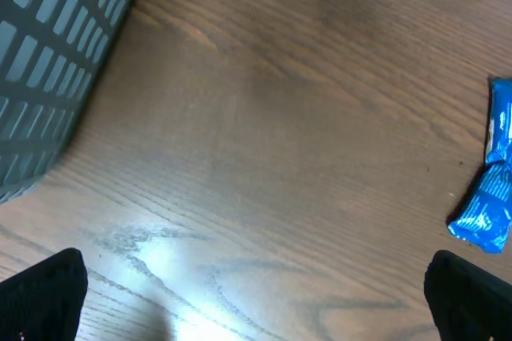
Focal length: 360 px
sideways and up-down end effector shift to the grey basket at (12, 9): 4.7 inches left / 2.2 inches up.
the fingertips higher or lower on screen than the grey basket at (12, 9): Lower.
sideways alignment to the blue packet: 10.6 inches right.
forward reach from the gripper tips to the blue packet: 9.7 inches.
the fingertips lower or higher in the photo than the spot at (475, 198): Lower.
